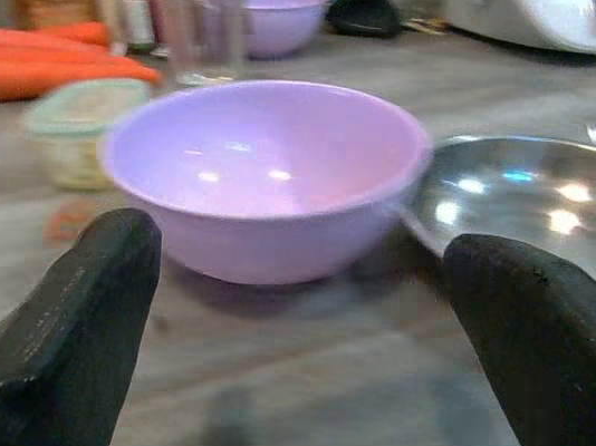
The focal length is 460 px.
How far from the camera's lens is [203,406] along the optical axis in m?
0.161

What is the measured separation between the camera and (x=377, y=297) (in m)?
0.204

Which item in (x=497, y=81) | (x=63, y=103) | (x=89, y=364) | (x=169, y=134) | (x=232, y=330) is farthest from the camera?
(x=497, y=81)

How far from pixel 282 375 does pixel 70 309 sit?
122 mm

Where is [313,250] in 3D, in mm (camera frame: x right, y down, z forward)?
(5, 9, 158)

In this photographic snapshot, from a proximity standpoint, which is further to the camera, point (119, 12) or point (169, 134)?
point (119, 12)

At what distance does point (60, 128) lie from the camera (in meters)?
0.253

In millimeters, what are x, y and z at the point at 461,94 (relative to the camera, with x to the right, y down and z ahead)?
(152, -120, 423)

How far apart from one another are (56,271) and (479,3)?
0.633 metres

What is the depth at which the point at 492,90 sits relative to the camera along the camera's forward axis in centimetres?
43.3

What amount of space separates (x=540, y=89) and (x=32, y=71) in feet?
1.553

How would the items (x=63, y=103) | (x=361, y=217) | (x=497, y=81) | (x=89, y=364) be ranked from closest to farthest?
1. (x=89, y=364)
2. (x=361, y=217)
3. (x=63, y=103)
4. (x=497, y=81)

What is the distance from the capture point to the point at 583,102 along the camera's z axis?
16.19 inches

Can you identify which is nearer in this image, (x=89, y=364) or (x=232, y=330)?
(x=89, y=364)

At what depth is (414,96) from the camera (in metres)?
0.416

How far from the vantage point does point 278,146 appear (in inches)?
9.87

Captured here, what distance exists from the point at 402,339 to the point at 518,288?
0.113 metres

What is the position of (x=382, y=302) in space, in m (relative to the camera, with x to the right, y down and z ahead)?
(0.037, 0.035, 0.201)

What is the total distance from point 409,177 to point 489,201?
3.71 inches

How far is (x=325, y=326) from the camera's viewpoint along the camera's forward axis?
19.1 cm

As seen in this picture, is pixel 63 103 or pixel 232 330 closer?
pixel 232 330

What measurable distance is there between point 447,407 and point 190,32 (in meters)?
0.303

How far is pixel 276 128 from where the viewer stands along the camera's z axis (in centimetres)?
25.0
